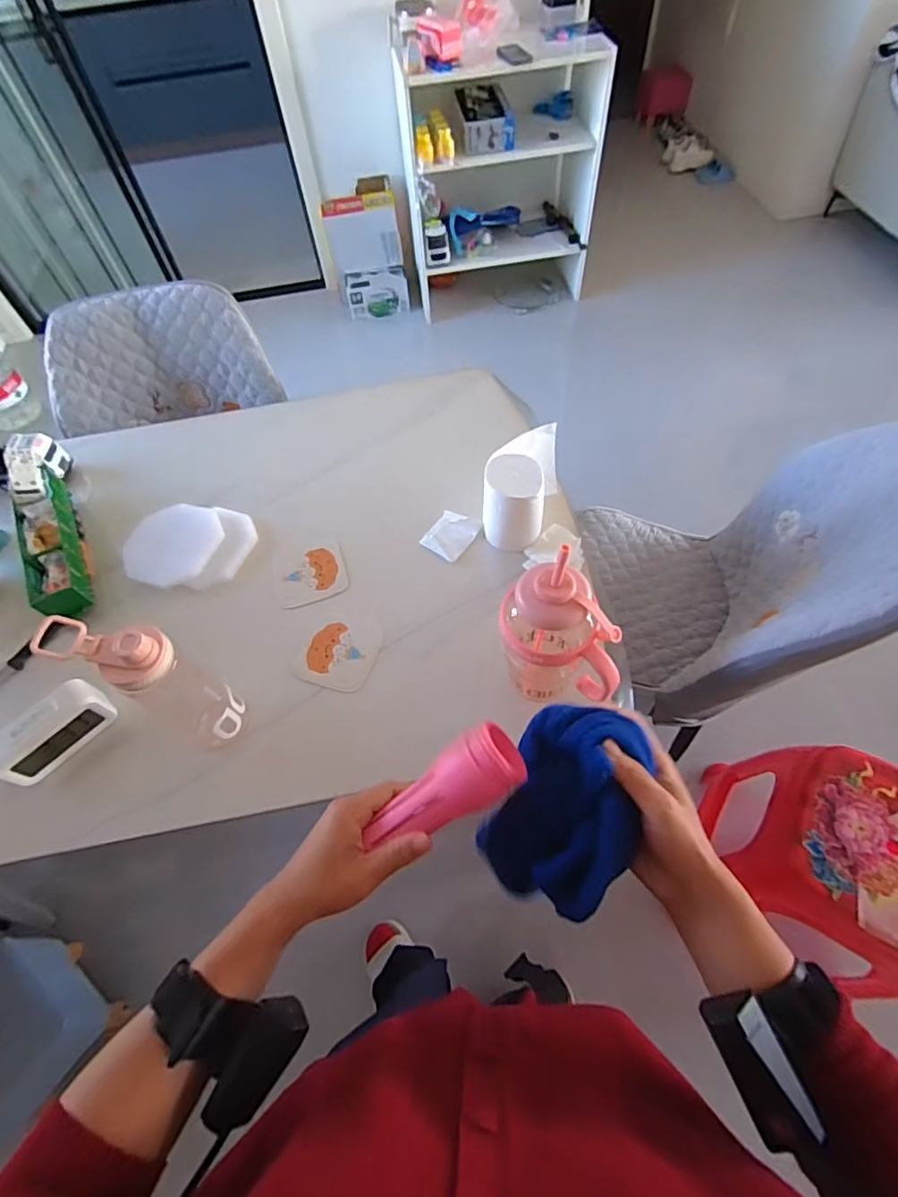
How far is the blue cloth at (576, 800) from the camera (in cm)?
36.7
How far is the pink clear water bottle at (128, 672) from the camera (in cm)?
62.8
